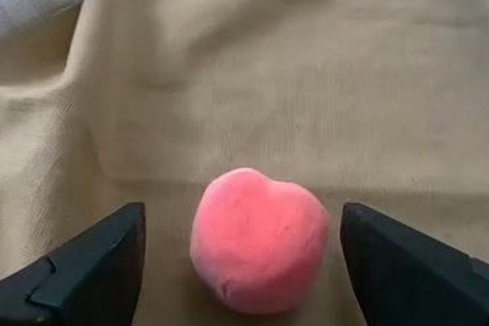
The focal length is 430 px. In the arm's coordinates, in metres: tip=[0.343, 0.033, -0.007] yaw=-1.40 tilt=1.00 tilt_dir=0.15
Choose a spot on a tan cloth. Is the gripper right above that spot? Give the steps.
Tan cloth: pixel (308, 46)
Going straight down, the gripper lands at: (252, 225)
Offset right in the image ≈ 0.025 m
Offset up in the image ≈ 0.077 m
Image right, in the arm's axes = (cos(yaw), sin(yaw)) = (cos(-1.40), sin(-1.40)) = (0.170, -0.985)
Image up, in the arm's axes = (-sin(yaw), cos(yaw)) = (0.985, 0.170)
Move = offset right × image right + offset up × image up = 0.025 × (0.170, -0.985) + 0.077 × (0.985, 0.170) = (0.080, -0.012) m
Target = tip + move = (0.343, 0.033) + (0.080, -0.012) = (0.423, 0.021) m
Length of the move = √(0.080² + (-0.012)²) = 0.081 m
Lined up (within 0.02 m)? 0.081 ≥ 0.02, so no
